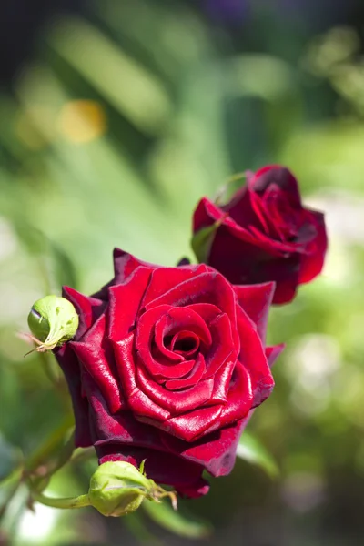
Set the gripper width for the red rose at pixel [167, 368]: how wide is it? Tell me briefly.

Close to 80 millimeters.

Judging from the image, how far is the red rose at pixel [167, 368] from the velvety red petal at pixel [160, 468]? Tell me briefly.

Around 38 millimeters, point to point.

Guess how far the velvety red petal at pixel [160, 468] is from the lens. Answer in a sentence.

I'd estimate 381 millimeters.

